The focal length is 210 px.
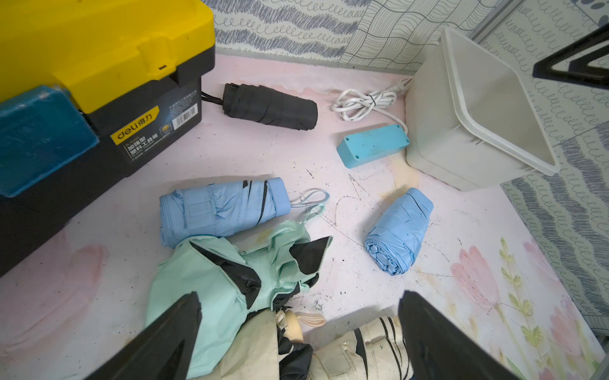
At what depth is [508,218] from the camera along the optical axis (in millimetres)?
500

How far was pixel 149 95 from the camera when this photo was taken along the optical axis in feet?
0.656

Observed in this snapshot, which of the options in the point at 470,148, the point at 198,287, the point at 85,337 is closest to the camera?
the point at 198,287

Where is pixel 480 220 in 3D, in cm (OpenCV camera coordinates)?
(39.2, 7.3, 46.3)

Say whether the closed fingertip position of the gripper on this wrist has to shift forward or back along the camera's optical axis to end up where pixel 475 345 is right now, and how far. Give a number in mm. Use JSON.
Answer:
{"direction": "back", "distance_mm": 30}

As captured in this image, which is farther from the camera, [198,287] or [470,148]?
[470,148]

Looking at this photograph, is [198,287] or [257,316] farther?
[257,316]

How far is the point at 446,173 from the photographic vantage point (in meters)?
0.435

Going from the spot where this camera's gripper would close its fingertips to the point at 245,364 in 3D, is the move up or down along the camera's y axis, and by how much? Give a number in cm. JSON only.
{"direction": "down", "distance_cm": 9.8}

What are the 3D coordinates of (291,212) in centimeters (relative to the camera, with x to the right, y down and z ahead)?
(-1.3, 3.9, 32.4)

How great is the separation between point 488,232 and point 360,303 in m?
0.361

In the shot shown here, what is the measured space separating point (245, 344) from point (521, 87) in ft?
2.241

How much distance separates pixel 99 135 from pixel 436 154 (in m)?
0.479

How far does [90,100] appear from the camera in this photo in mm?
155

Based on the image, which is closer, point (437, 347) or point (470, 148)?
point (437, 347)

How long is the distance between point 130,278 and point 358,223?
1.018 feet

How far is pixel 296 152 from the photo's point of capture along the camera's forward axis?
0.374m

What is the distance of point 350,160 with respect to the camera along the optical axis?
0.378m

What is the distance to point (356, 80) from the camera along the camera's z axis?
0.521 m

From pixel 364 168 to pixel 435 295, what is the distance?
0.757 feet

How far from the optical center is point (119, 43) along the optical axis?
15.9 cm

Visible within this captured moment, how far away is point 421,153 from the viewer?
41.8 cm

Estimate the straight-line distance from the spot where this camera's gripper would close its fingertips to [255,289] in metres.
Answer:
0.133

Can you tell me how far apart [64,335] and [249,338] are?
173mm

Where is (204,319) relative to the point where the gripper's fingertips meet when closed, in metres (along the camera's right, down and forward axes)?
(-0.078, 0.052, 0.078)

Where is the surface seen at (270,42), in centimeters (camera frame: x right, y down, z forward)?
(-6.4, -28.5, 45.7)

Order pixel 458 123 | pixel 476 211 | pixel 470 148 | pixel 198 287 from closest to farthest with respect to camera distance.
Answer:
pixel 198 287, pixel 458 123, pixel 470 148, pixel 476 211
